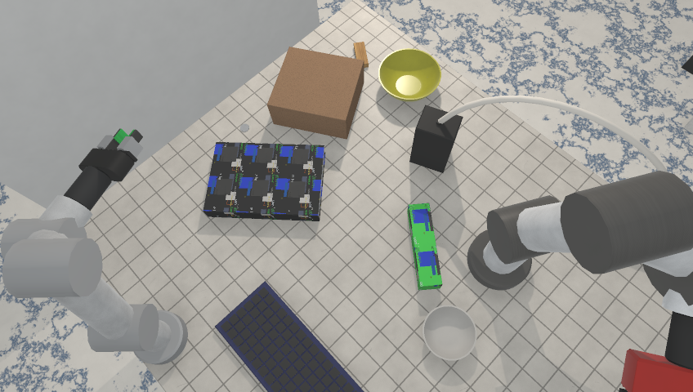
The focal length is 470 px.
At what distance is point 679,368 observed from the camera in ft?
1.818

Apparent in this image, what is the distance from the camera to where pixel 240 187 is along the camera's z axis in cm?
101.2

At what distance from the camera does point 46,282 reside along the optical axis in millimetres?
572

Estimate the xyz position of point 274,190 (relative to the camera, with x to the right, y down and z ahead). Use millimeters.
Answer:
(-154, -11, 1005)

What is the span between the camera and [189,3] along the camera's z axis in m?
1.114

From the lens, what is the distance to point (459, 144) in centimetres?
107.0

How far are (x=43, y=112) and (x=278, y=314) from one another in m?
0.686

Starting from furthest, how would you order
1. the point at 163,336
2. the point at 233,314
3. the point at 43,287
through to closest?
the point at 233,314, the point at 163,336, the point at 43,287

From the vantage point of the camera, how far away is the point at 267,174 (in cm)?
102.2

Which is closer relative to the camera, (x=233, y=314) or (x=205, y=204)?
(x=233, y=314)

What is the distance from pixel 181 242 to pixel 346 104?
1.528 feet

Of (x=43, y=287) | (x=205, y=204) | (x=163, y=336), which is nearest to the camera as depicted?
(x=43, y=287)

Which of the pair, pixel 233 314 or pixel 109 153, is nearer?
pixel 109 153

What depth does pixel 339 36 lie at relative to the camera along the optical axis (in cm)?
120.7

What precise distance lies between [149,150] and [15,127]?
14.90 inches

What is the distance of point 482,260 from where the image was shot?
92.7 centimetres

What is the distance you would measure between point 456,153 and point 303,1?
0.707m

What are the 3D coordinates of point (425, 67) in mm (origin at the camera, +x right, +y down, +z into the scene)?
(191, -312, 1132)

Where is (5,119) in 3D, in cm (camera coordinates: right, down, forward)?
(-71.2, -16.0, 97.6)

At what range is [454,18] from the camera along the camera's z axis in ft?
6.717

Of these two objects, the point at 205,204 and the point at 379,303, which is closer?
the point at 379,303

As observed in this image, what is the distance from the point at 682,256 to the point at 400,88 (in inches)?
29.19

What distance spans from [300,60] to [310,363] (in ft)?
2.162
